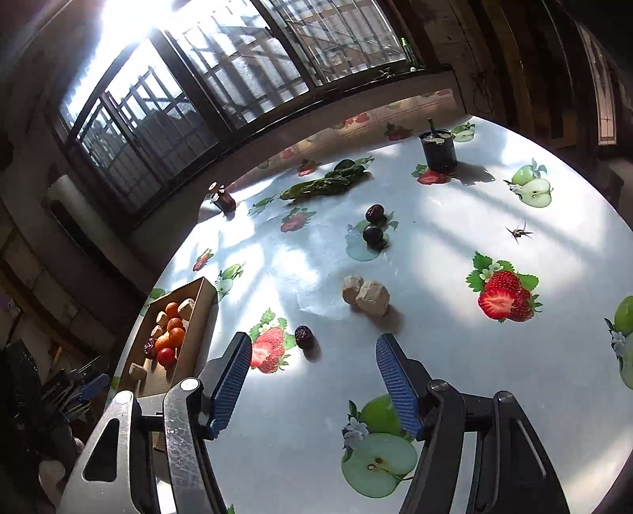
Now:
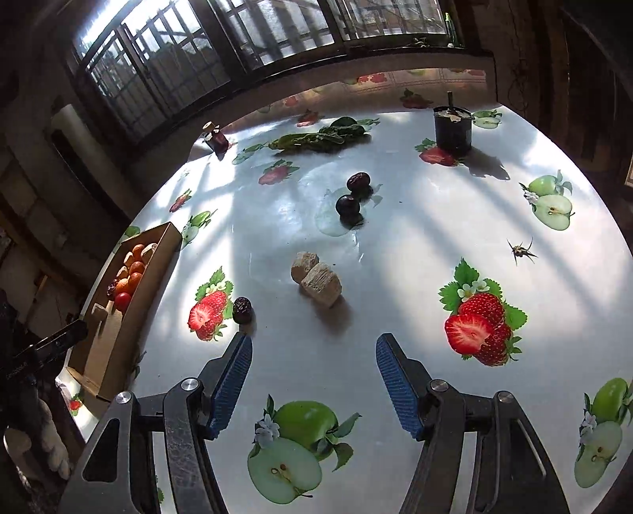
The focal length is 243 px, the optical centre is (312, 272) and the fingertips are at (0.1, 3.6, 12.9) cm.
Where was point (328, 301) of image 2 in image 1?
[381, 310]
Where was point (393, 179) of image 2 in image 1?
[403, 204]
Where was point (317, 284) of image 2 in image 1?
[371, 296]
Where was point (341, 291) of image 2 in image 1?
[389, 299]
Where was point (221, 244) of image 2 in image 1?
[262, 288]
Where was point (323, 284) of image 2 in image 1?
[376, 295]
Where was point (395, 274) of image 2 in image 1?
[428, 276]
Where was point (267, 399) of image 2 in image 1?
[349, 404]
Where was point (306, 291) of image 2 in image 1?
[360, 307]
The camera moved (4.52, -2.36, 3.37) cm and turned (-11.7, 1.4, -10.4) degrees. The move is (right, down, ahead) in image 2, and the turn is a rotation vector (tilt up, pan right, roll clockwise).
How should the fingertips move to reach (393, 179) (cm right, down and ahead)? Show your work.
Same point in image 1: (403, 204)
Lens distortion: small
With the camera's turn undone = (403, 204) rotated by (11.7, -1.4, 10.4) degrees = (419, 167)
Disparity in x = 419 - 393 = 26 px
Pixels from centre = 419 - 312 = 107 px
Depth = (focal length × move right - pixels from centre × move ahead) / disparity = (243 × 4.52 - 107 × 3.37) / 26 = (1098.36 - 360.59) / 26 = 737.77 / 26 = 28.4 cm
Right of the camera ≈ 10.4 cm
Down from the camera ≈ -12.1 cm
Offset = (right, down, depth) - fingertips = (10.4, -12.1, 28.4) - (0.1, 3.6, 12.9) = (10.3, -15.7, 15.5) cm
Would closing now pinch that exact spot? no
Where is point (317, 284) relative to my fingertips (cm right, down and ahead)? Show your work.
Same point in image 1: (371, 296)
Lens distortion: small
With the camera's turn undone = (371, 296) rotated by (11.7, -1.4, 10.4) degrees = (364, 256)
Disparity in x = 364 - 317 = 47 px
Pixels from centre = 364 - 312 = 52 px
Depth = (focal length × move right - pixels from centre × move ahead) / disparity = (243 × 4.52 - 52 × 3.37) / 47 = (1098.36 - 175.24) / 47 = 923.12 / 47 = 19.6 cm
Right of the camera = (x - centre x) × depth / focal length = (317 - 312) × 19.6 / 243 = 0.4 cm
Down from the camera = (y - centre y) × depth / focal length = (284 - 272) × 19.6 / 243 = 1.0 cm
Offset = (right, down, depth) - fingertips = (0.4, 1.0, 19.6) - (0.1, 3.6, 12.9) = (0.3, -2.6, 6.7) cm
Would closing now pinch that exact spot? no
